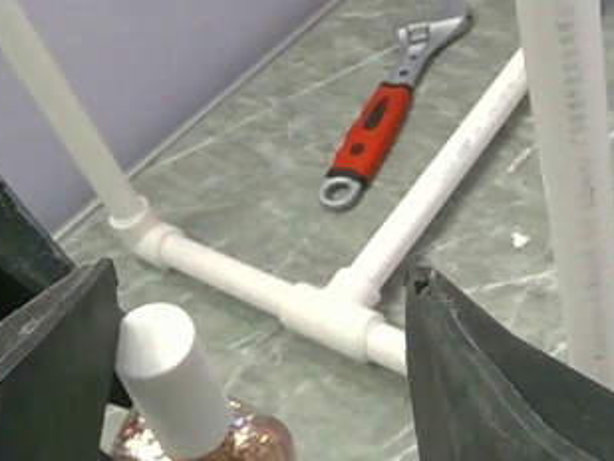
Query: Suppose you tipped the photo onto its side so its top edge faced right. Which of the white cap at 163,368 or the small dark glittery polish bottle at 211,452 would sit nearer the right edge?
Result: The white cap.
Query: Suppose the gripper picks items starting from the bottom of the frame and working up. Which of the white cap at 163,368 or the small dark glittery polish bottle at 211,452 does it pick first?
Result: The small dark glittery polish bottle.
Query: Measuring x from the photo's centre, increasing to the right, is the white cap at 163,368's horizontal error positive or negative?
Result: Negative.
